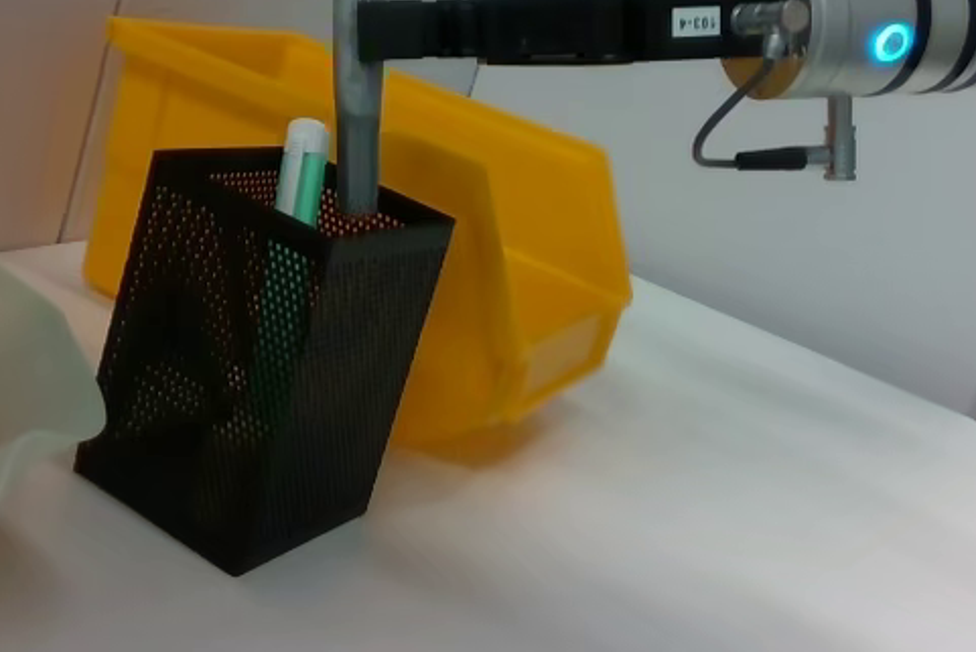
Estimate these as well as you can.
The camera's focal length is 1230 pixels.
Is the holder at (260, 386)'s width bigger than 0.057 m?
yes
